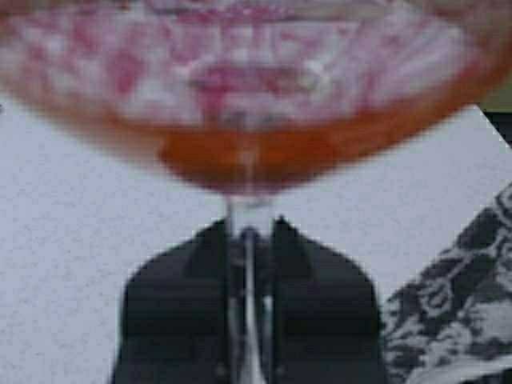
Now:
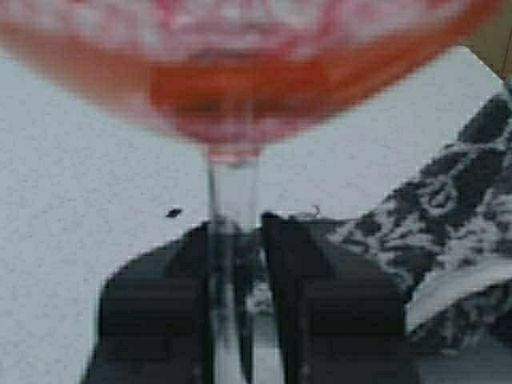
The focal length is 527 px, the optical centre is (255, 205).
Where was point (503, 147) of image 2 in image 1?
[494, 254]
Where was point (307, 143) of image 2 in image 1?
[323, 227]
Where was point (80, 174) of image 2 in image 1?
[120, 255]
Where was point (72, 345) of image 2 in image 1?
out of view
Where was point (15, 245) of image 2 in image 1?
[68, 330]
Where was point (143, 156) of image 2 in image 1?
[176, 237]
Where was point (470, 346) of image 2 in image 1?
out of view
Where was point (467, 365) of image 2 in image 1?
out of view
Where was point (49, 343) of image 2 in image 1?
out of view
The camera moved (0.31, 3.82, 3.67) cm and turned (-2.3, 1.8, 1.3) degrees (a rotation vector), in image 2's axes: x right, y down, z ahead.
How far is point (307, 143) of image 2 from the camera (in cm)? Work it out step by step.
Same point in image 1: (323, 227)
Lens distortion: small
With the camera's turn undone = (323, 227) rotated by (2.3, -1.8, -1.3) degrees = (306, 204)
Disparity in y = 204 − 143 = 61 px
Pixels from centre = 204 − 205 = -1 px
Depth = (focal length × move down − pixels from centre × move ahead) ÷ disparity = (527 × 3.82 − (-1) × 3.67) ÷ 61 = (2013.14 − (-3.67)) ÷ 61 = 2016.81 ÷ 61 = 33.1 cm
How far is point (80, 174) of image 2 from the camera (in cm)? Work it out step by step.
Same point in image 1: (120, 255)
Lens distortion: small
With the camera's turn undone = (120, 255) rotated by (2.3, -1.8, -1.3) degrees = (104, 237)
Disparity in y = 237 − 174 = 63 px
Pixels from centre = 237 − 205 = 32 px
Depth = (focal length × move down − pixels from centre × move ahead) ÷ disparity = (527 × 3.82 − 32 × 3.67) ÷ 63 = (2013.14 − 117.44) ÷ 63 = 1895.7 ÷ 63 = 30.1 cm
